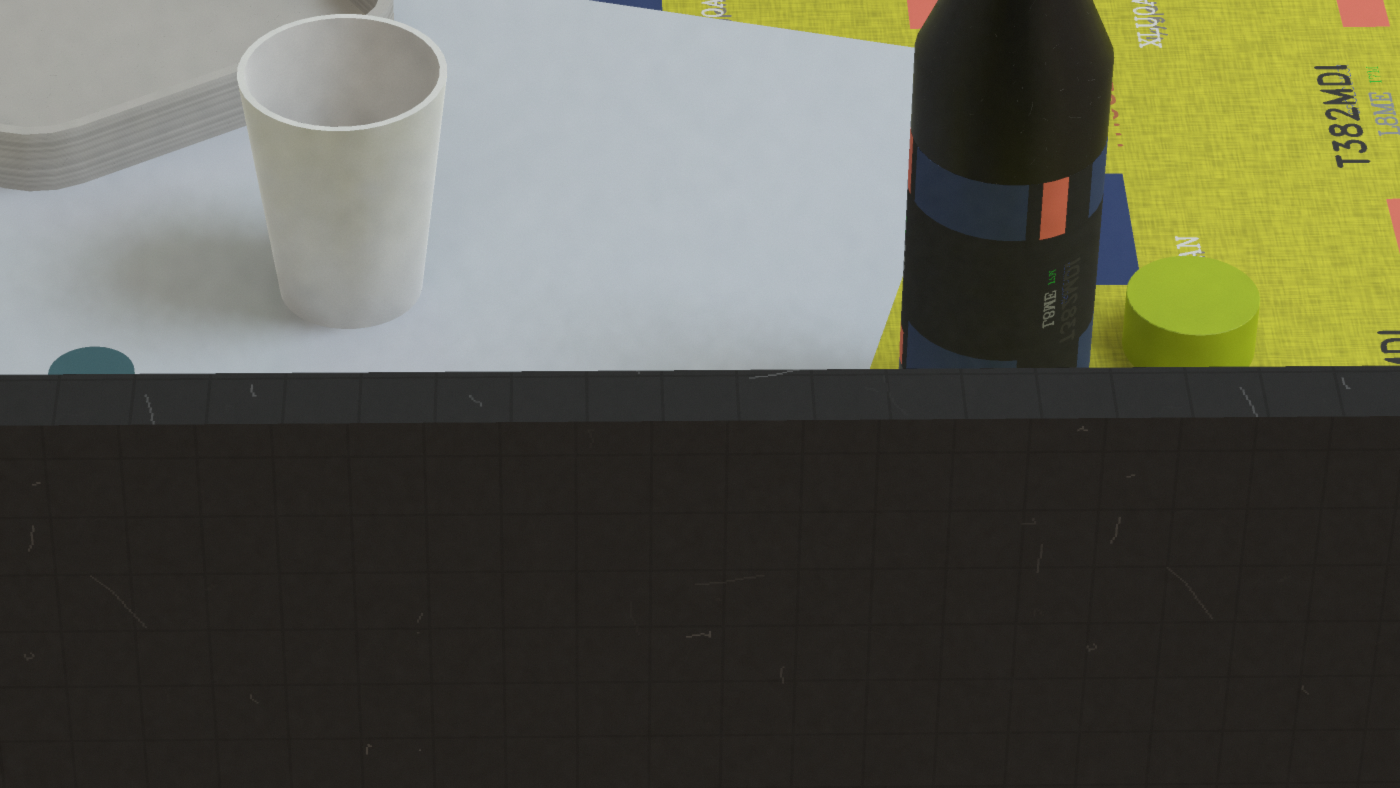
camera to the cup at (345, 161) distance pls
Its depth is about 1.85 m.
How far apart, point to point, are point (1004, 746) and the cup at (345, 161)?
Estimated: 0.73 m.
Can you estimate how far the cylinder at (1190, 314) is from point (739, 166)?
Estimated: 0.23 m.
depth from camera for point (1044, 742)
I'd estimate 1.17 m.
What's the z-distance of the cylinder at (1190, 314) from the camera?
Estimated at 1.88 m.
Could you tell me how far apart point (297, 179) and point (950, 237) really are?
About 0.28 m, straight-line.
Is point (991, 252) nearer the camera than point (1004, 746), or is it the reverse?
Going with point (1004, 746).
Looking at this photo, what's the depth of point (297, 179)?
Maybe 1.86 m.
